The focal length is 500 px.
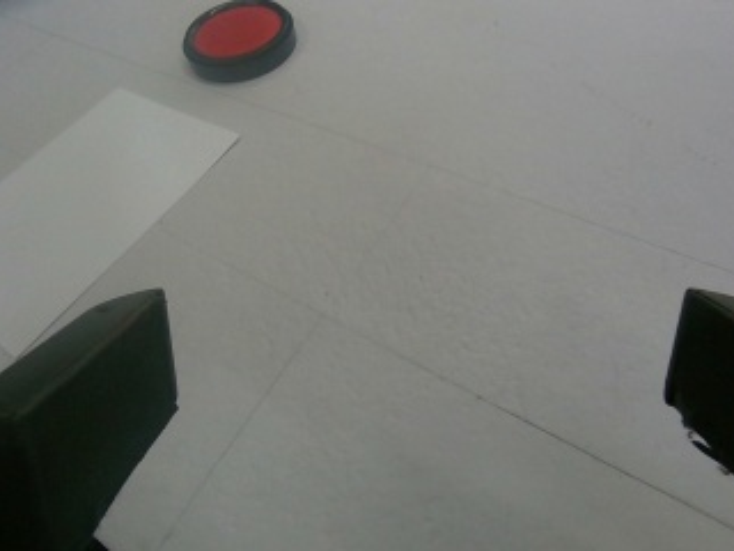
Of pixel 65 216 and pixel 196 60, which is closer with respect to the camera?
pixel 65 216

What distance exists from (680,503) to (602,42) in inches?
9.29

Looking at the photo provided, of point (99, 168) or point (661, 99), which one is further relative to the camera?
point (99, 168)

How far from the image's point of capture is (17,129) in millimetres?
297

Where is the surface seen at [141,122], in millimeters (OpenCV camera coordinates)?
(-130, -88, 286)

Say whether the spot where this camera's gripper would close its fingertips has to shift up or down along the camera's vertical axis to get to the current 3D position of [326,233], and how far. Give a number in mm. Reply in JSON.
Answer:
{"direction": "up", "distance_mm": 26}

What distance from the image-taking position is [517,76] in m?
0.27

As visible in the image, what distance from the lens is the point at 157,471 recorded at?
7.06 inches

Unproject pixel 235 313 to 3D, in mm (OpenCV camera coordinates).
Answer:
(-55, 16, 210)

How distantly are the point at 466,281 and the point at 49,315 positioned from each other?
184 mm

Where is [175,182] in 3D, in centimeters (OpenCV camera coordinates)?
(-9.8, -4.8, 25.6)

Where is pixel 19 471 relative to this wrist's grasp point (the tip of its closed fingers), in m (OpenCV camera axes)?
(-0.048, 0.015, -0.058)

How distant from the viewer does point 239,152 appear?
0.859 feet

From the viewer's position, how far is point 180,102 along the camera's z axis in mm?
292

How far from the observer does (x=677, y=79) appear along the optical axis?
25.0 centimetres

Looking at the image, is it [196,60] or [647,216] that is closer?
[647,216]

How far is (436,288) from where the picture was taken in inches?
8.04

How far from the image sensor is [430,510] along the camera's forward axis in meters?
0.16

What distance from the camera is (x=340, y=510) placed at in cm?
16.5

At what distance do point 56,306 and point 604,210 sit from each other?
24.6cm

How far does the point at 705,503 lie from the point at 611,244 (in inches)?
3.88

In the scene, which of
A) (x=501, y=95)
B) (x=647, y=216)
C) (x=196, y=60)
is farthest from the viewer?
(x=196, y=60)

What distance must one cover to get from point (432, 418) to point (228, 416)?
0.08m

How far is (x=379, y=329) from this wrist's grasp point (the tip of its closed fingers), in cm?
8.7

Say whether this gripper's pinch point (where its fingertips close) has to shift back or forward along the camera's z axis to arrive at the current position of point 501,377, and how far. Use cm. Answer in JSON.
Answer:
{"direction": "forward", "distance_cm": 6.8}

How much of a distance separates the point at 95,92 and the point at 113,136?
0.05 m

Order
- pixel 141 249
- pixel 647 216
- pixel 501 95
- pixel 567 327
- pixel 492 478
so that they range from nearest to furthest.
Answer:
pixel 492 478 → pixel 567 327 → pixel 647 216 → pixel 141 249 → pixel 501 95
